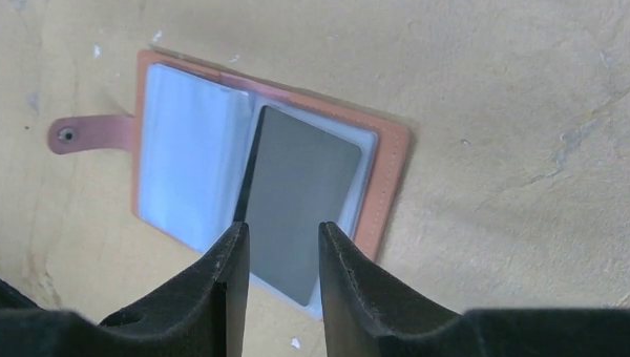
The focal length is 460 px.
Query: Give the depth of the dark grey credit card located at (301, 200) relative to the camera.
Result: 21.5 cm
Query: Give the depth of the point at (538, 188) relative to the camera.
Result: 17.3 cm
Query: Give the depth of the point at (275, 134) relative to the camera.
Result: 21.3 cm
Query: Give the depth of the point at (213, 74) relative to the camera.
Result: 23.2 cm
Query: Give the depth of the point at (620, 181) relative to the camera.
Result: 16.0 cm
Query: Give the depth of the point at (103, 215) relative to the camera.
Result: 30.5 cm
